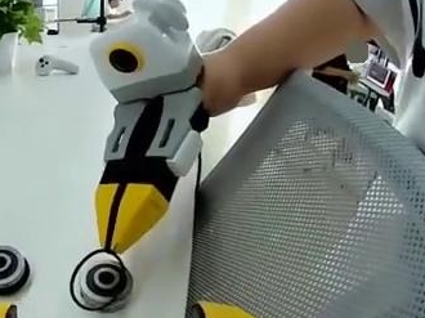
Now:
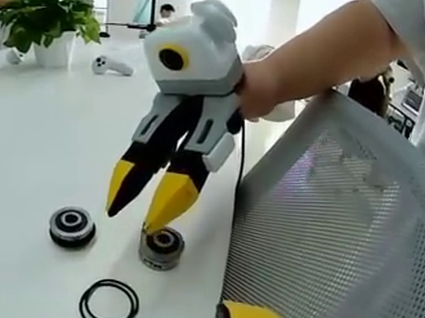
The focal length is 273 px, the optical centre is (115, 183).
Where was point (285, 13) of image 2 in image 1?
out of view
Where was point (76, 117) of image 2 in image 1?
[14, 128]
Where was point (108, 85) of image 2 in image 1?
[54, 86]
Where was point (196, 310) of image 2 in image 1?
out of view
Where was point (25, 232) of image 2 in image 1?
out of view
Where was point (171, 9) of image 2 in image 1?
out of view
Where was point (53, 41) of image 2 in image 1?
out of view
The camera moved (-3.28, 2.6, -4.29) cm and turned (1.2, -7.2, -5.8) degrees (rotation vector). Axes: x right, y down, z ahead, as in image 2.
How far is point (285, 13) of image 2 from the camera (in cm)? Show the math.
Match in image 1: out of view, so can't triangulate
Estimated depth ≈ 360.3 cm
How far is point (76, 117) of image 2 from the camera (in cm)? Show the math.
Match in image 1: (14, 128)
Lens distortion: too large to triangulate
Estimated depth ≈ 50.1 cm
